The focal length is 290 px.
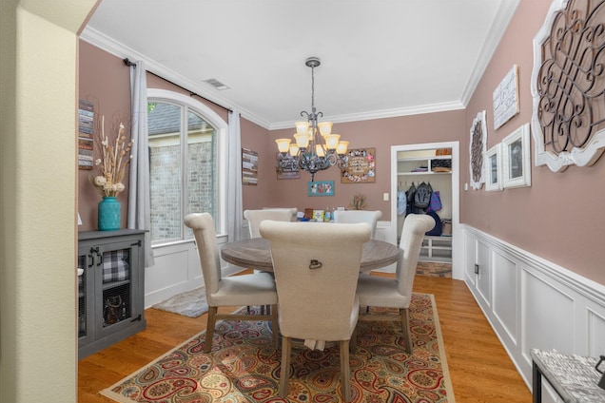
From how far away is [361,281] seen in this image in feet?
7.56

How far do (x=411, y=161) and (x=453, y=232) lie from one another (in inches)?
71.6

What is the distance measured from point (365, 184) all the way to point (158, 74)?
10.6ft

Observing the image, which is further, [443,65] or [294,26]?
[443,65]

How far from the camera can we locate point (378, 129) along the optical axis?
4.67 m

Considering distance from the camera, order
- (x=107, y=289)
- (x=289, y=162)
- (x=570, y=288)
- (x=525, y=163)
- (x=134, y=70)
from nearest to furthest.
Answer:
(x=570, y=288), (x=525, y=163), (x=107, y=289), (x=134, y=70), (x=289, y=162)

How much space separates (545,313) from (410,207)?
12.9 ft

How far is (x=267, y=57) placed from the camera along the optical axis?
2.90 metres

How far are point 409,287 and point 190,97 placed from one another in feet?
10.8

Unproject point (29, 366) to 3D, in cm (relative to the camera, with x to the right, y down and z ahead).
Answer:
(-97, 59, 103)

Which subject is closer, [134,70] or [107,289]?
[107,289]

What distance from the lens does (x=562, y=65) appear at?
4.50ft

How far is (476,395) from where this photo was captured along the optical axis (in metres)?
1.65

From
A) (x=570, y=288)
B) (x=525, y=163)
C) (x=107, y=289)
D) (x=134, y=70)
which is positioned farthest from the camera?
(x=134, y=70)

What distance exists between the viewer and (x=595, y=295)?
1.12 meters

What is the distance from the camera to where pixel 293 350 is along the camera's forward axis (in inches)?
85.7

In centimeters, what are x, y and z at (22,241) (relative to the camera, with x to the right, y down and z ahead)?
(-97, 14, 100)

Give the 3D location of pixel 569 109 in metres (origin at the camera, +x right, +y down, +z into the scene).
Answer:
(1.20, -0.41, 1.30)

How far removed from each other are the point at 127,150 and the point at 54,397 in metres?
2.13

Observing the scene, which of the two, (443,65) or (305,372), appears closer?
(305,372)

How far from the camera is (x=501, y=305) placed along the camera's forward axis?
7.52 feet

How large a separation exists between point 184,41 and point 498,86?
277 centimetres

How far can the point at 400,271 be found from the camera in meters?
2.10
